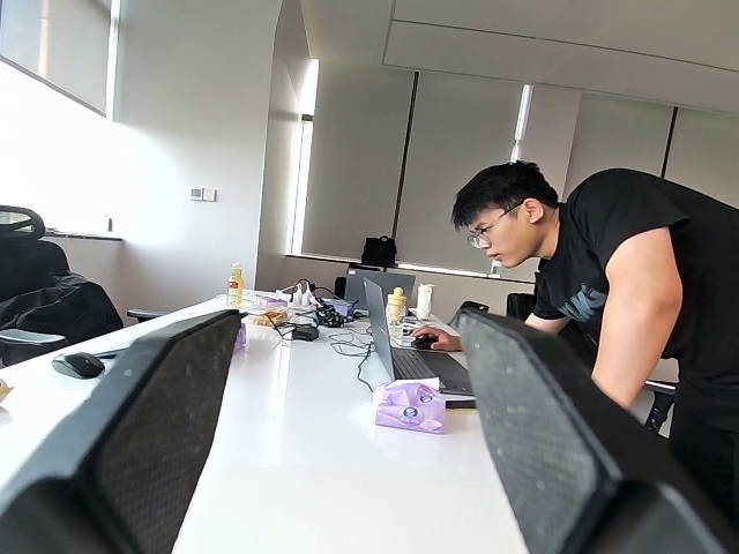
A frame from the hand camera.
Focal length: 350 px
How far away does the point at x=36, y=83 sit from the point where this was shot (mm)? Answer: Approximately 1652 mm.
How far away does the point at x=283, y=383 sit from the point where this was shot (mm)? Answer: Approximately 750 mm.
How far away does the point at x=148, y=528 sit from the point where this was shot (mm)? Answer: Approximately 65 mm.
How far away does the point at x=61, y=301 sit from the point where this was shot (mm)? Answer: Approximately 1353 mm.
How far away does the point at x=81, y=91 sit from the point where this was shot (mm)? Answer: Approximately 1892 mm.
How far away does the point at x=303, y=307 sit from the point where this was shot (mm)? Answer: Approximately 1512 mm.
